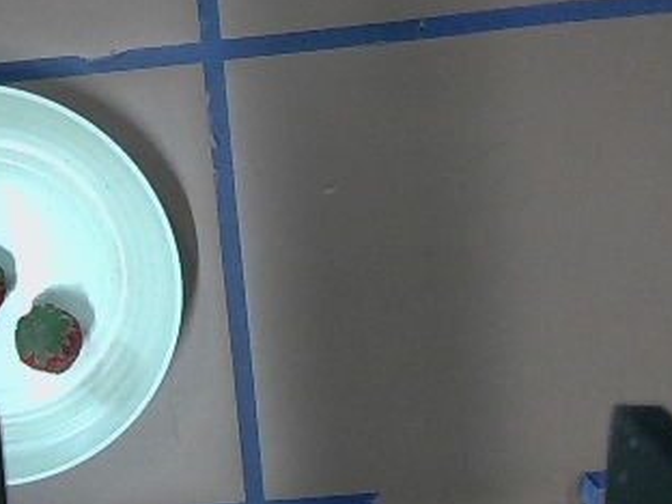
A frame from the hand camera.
How far away does the point at column 266, row 149 sit from the point where this was shot in millimeters?
Answer:
490 millimeters
Give me the depth of the point at column 582, row 317. I need it in millimeters.
Answer:
522 millimeters
Kindly provide the distance between the point at column 238, row 345 and the point at column 373, row 190. I need it in millimeters.
Answer:
104 millimeters
Report the depth value at the point at column 238, row 345. I need it in millimeters.
Answer:
512 millimeters
Any idea how far the point at column 582, row 317 is from the point at column 309, row 104 in millimeters?
Answer:
174 millimeters
What's the distance between the point at column 658, row 285 and the point at column 586, row 444 in millimeters?
Answer:
89 millimeters
